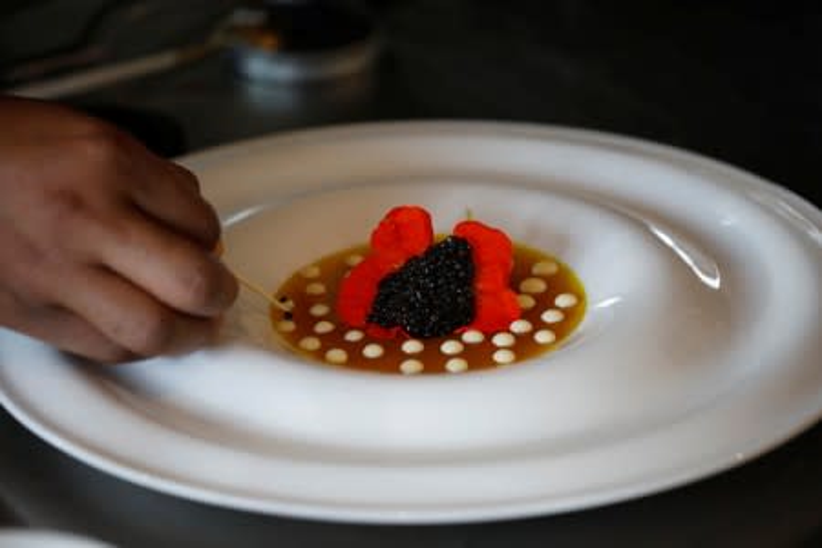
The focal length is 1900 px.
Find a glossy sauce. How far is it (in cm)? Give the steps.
Position in the image: (432, 355)
Opposite edges: (274, 326), (581, 315)
Apparent size = √((581 − 274)² + (326 − 315)²) = 307 px
True size ≈ 10.2 cm
Depth = focal length × true size / apparent size = 1900 × 10.2 / 307 = 63.1 cm
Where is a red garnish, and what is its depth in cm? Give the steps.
Position in the image: (415, 242)
Opposite edges: (353, 269), (510, 271)
Apparent size = √((510 − 353)² + (271 − 269)²) = 157 px
True size ≈ 5.2 cm
Depth = focal length × true size / apparent size = 1900 × 5.2 / 157 = 62.9 cm
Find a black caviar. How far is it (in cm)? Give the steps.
Position in the image: (428, 291)
Opposite edges: (380, 326), (472, 260)
Apparent size = √((472 − 380)² + (326 − 260)²) = 113 px
True size ≈ 3.7 cm
Depth = focal length × true size / apparent size = 1900 × 3.7 / 113 = 62.2 cm
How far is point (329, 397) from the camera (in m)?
0.562
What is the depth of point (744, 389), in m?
0.556
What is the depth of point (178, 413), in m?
0.570
